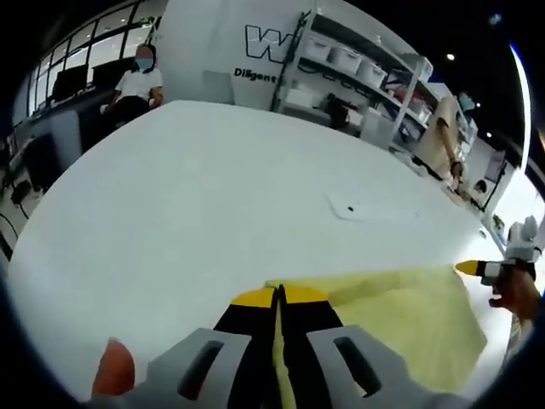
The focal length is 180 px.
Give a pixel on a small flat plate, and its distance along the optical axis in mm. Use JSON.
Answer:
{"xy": [349, 208], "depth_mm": 254}

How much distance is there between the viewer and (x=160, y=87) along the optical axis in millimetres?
1164

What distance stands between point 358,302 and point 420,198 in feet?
1.606

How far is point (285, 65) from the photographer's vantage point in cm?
173.7

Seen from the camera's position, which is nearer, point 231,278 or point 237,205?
point 231,278

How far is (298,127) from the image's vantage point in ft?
1.879

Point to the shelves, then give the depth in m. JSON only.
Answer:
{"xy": [358, 68], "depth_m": 1.439}

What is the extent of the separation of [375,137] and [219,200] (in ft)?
7.329

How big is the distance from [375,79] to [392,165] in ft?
5.327

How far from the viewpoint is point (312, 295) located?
0.297 ft

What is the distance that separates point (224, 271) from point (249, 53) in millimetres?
2391

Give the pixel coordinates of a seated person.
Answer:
[136,81]

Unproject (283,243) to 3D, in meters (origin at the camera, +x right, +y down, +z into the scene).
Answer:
(0.007, 0.037, 0.171)

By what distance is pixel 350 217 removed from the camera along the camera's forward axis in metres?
0.236

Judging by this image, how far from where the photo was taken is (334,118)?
1.732 meters

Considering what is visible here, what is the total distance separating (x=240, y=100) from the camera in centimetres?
197.6

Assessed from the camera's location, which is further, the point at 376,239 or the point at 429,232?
the point at 429,232

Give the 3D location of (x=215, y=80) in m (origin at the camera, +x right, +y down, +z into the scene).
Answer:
(-0.547, -1.093, 1.257)

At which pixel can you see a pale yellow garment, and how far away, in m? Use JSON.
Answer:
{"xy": [401, 314], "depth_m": 0.118}

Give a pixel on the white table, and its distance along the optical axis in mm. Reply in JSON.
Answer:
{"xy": [187, 196], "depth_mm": 184}

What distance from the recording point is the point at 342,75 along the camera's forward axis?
1749mm

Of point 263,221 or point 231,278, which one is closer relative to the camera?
point 231,278
